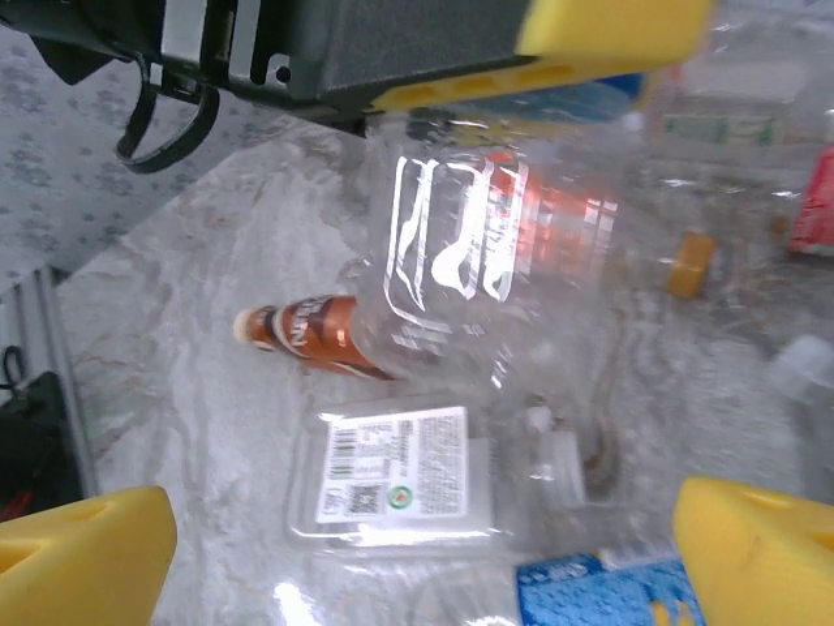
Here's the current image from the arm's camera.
the red label L-R distance from jaws	right 8.8 inches
fingertips to the red label along approach axis	8.2 inches
